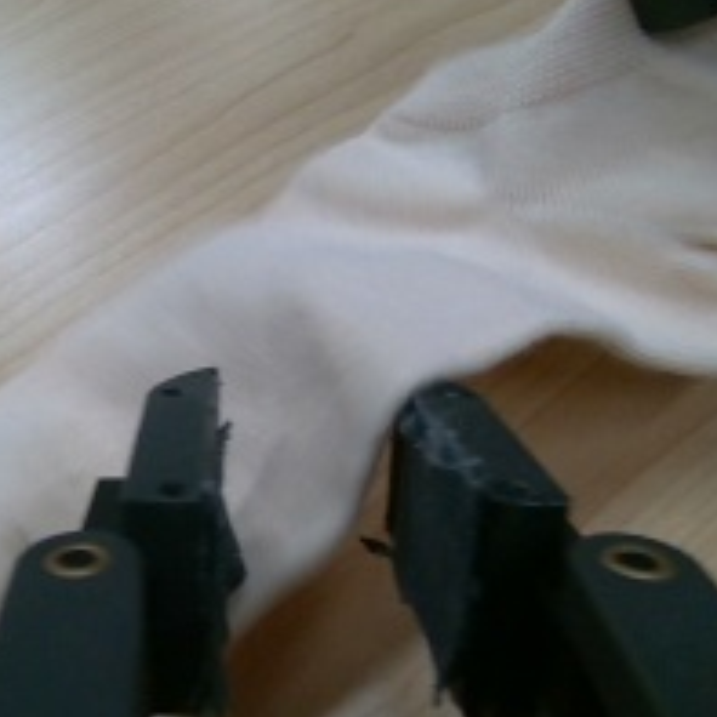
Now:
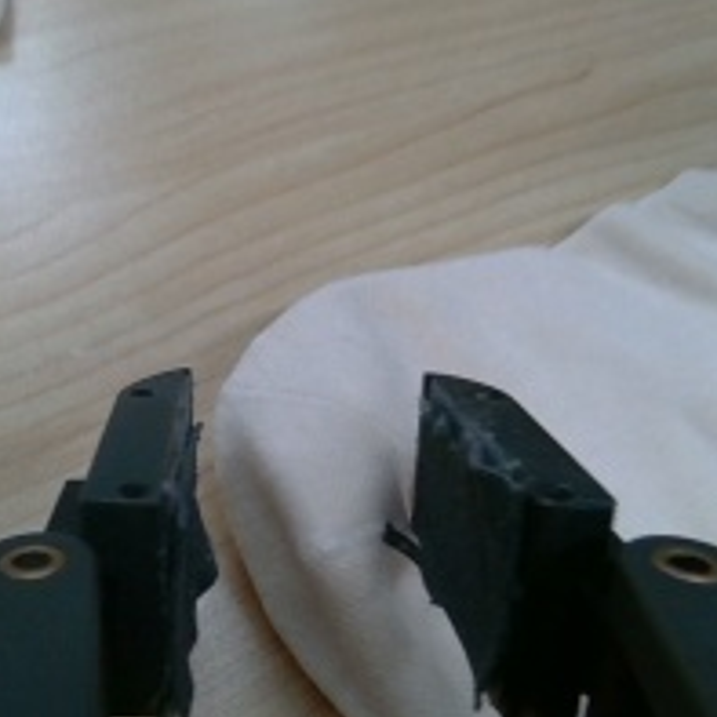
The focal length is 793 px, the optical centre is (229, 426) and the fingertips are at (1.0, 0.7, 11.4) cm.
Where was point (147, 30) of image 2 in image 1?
out of view
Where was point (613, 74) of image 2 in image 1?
[376, 30]
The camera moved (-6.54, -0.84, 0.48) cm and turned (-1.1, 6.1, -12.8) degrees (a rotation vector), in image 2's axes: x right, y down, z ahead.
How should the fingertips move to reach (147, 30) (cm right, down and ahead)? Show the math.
Match in image 1: out of view, so can't triangulate
Depth ≈ 20.4 cm
Right of the camera = (x - centre x) * depth / focal length = (147 - 229) * 20.4 / 793 = -2.1 cm
Down from the camera = (y - centre y) * depth / focal length = (30 - 426) * 20.4 / 793 = -10.2 cm
From the fingertips = (right, down, depth) - fingertips = (-2.1, -10.2, 20.4) - (1.0, 0.7, 11.4) = (-3.1, -10.9, 9.0) cm
Would closing now pinch that exact spot? no
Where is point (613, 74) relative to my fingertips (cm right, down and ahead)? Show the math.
Match in image 1: (376, 30)
Lens distortion: small
Corrected for the turn = (376, 30) rotated by (1.1, -6.1, 12.8) degrees = (376, 52)
Parallax in x = 376 - 613 = -237 px
Pixels from centre = 376 - 229 = 147 px
Depth = (focal length * move right - pixels from centre * move ahead) / parallax = (793 * (-6.54) - 147 * 0.48) / (-237) = (-5186.22 - 70.56) / (-237) = -5256.78 / (-237) = 22.2 cm
Right of the camera ≈ 10.9 cm
Down from the camera ≈ -10.0 cm
From the fingertips = (right, down, depth) - fingertips = (10.9, -10.0, 22.2) - (1.0, 0.7, 11.4) = (9.9, -10.7, 10.8) cm
Would closing now pinch that exact spot? no
